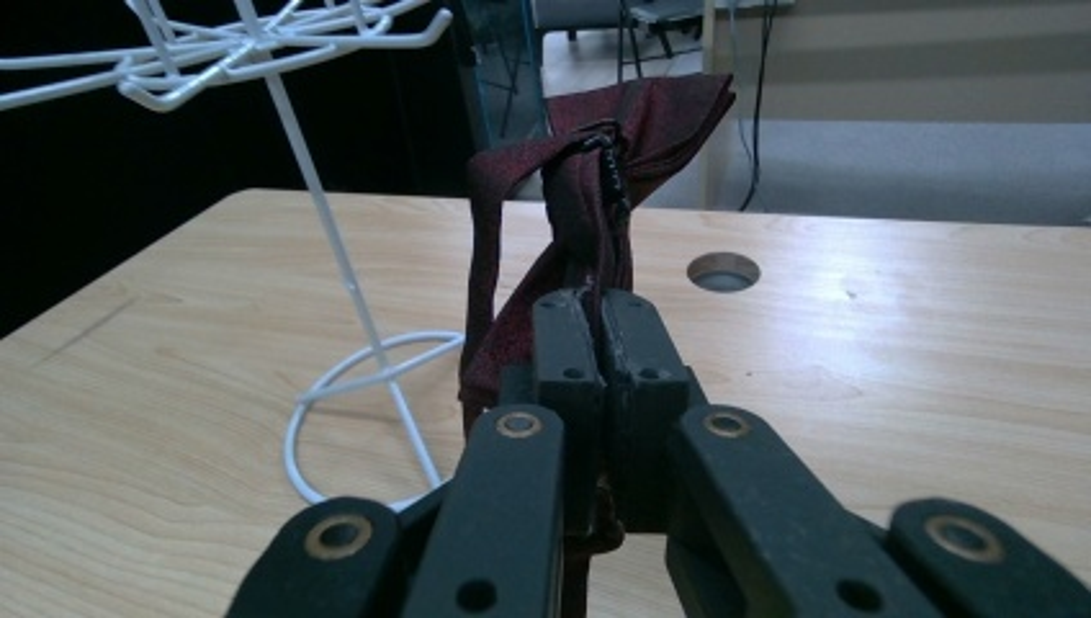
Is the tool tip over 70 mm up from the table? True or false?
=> True.
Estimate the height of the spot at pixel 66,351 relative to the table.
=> 0 mm.
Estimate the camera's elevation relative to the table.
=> 237 mm.
